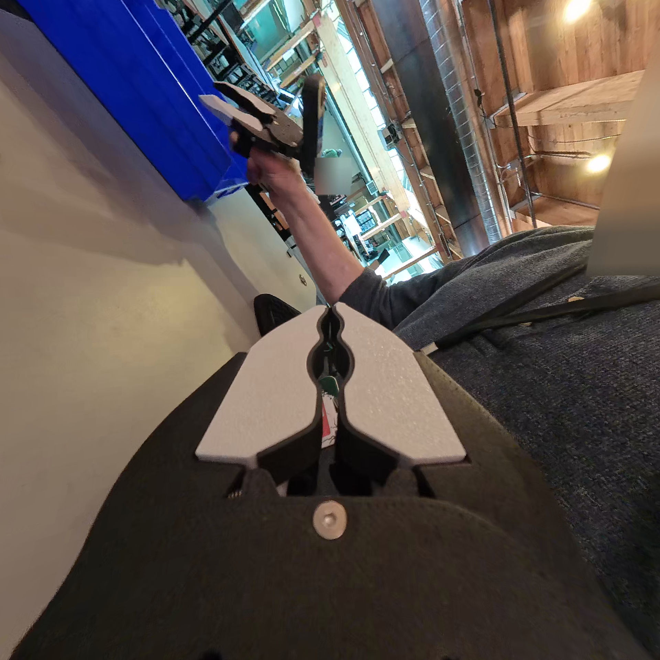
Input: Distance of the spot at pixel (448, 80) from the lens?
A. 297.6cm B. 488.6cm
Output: A
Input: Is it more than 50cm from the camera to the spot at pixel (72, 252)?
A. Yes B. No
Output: B
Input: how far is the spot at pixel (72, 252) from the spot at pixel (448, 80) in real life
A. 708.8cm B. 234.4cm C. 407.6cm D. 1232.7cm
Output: C
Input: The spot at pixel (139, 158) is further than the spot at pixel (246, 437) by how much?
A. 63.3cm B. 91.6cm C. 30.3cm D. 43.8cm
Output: C
